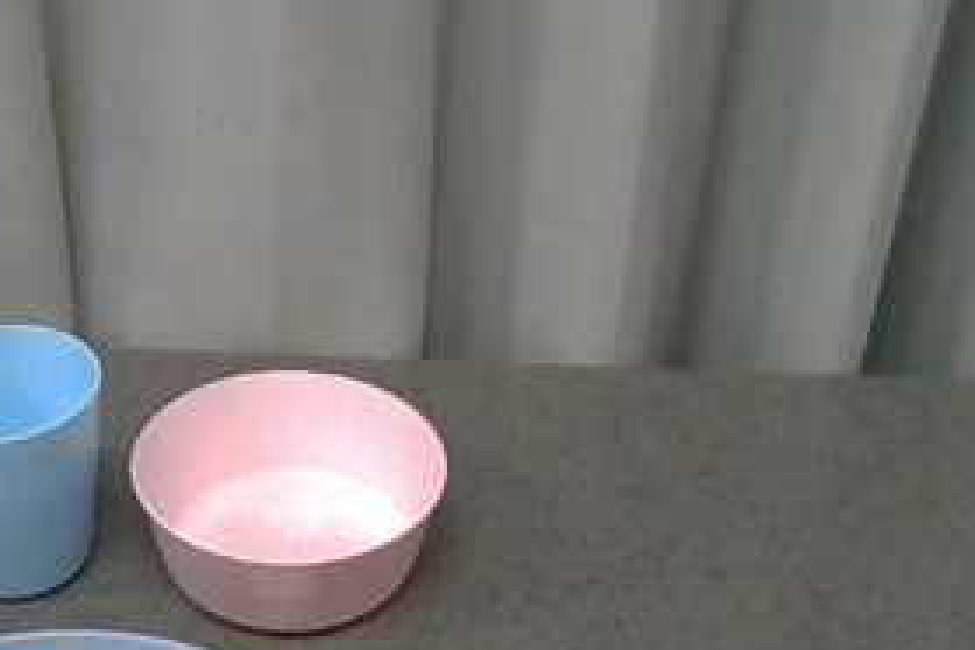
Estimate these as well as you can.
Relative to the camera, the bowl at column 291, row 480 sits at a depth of 23 inches.
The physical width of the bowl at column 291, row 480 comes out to 5 inches.
